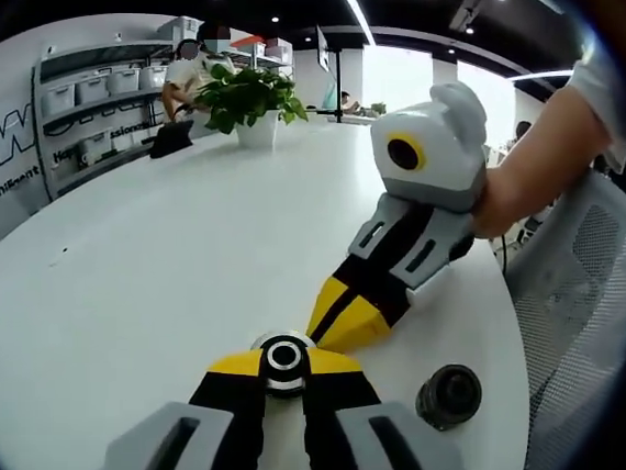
Q: The spot at pixel (x=321, y=261): less than 0.1 m from camera? Reply YES or NO.
A: NO
Q: Could you estimate how far the spot at pixel (x=315, y=113) is from the camera? (Unit: metres) Round it. Leave out the unit.
A: 1.81
Q: So how far away from us is the spot at pixel (x=435, y=208) in this picture? (Unit: metres) Round it. Leave out the unit.
A: 0.14
Q: What distance is the spot at pixel (x=200, y=289) from the camera at? (Unit: metres) Round it. Leave out the unit.
A: 0.18
